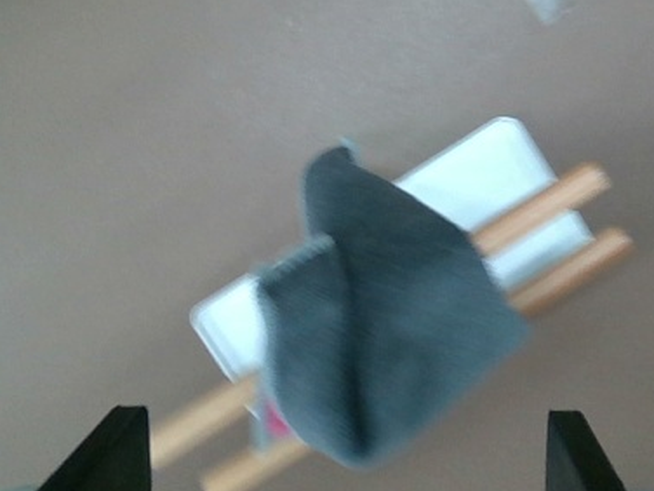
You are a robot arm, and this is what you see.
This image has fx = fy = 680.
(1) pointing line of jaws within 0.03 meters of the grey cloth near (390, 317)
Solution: Yes
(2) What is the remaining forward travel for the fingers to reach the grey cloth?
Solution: 0.115 meters
